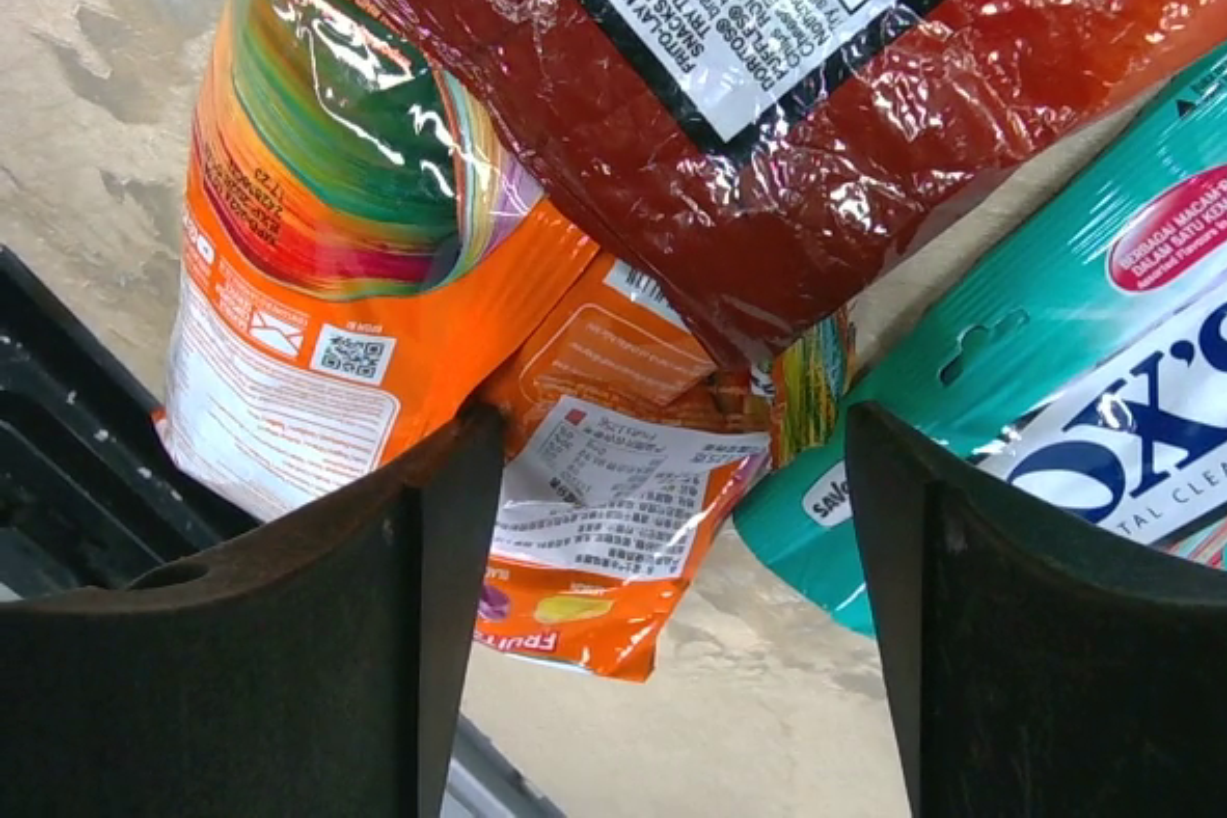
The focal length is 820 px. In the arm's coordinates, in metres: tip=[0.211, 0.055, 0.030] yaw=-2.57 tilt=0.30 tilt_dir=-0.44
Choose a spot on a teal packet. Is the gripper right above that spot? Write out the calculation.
Teal packet: pixel (1124, 362)
Where the gripper would land: (671, 417)
Gap right in the picture ≈ 0.075 m
Gap up in the picture ≈ 0.017 m
Picture right, in the arm's axes = (cos(yaw), sin(yaw)) = (cos(-2.57), sin(-2.57)) = (-0.841, -0.541)
Picture up, in the arm's axes = (-sin(yaw), cos(yaw)) = (0.541, -0.841)
Move = gap right × picture right + gap up × picture up = 0.075 × (-0.841, -0.541) + 0.017 × (0.541, -0.841) = (-0.054, -0.055) m
Target = tip + move = (0.211, 0.055) + (-0.054, -0.055) = (0.157, 0.000) m
Distance to move = √((-0.054)² + (-0.055)²) = 0.077 m
Lined up (within 0.02 m)? 0.077 ≥ 0.02, so no
